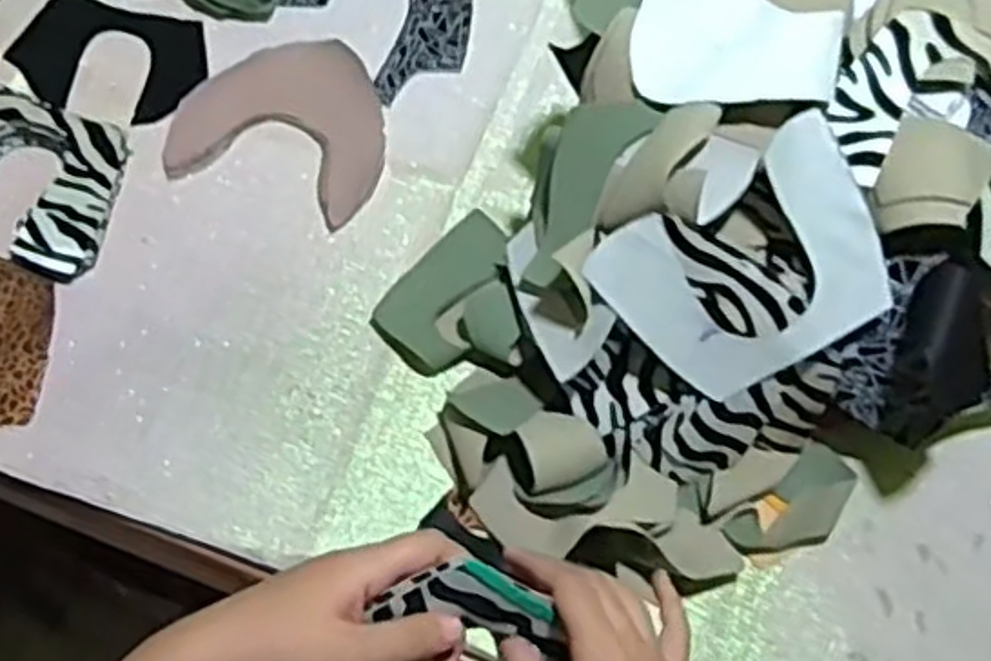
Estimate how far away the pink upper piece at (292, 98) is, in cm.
80.5
